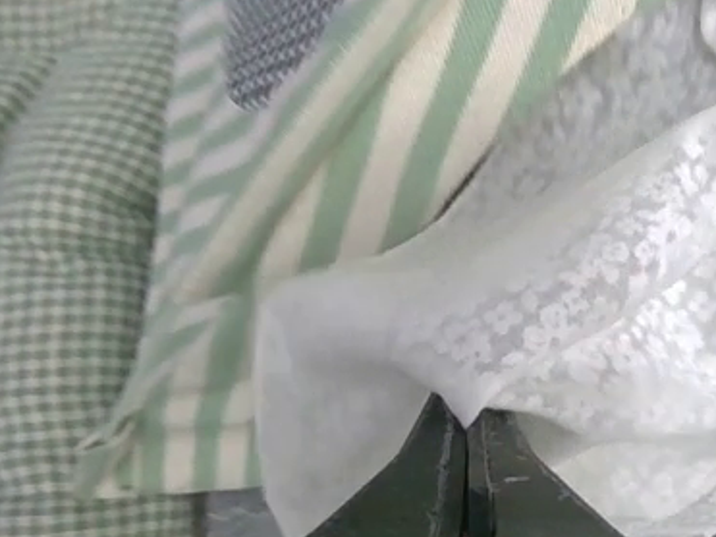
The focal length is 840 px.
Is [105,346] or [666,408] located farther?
[105,346]

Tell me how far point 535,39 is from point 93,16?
253 mm

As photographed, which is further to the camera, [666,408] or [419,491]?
[666,408]

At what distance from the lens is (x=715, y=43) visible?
0.502 ft

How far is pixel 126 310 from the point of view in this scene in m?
0.32

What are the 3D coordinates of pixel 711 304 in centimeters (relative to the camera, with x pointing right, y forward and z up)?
(6.6, 14.9, -0.7)

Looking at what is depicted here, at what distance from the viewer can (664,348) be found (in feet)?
0.48

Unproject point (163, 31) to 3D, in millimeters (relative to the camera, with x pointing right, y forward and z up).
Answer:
(-77, 355, 95)

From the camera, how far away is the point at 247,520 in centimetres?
33.9

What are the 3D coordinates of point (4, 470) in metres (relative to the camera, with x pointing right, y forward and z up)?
(-0.115, 0.291, -0.067)

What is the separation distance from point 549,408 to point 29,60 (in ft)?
0.94

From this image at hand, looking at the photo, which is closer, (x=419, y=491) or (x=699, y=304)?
(x=419, y=491)

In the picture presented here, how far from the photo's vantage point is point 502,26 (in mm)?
158

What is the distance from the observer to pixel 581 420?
0.14m

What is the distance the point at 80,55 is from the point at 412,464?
296 millimetres

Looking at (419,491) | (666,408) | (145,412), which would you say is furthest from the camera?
(145,412)

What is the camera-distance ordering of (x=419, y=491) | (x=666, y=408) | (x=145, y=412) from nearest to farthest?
(x=419, y=491) < (x=666, y=408) < (x=145, y=412)

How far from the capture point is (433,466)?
0.336 feet

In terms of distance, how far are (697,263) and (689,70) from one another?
0.125 ft

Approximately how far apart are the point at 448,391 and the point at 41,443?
0.20m

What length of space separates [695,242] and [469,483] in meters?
0.07

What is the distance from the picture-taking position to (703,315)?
5.84 inches

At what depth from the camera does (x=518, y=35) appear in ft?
0.52
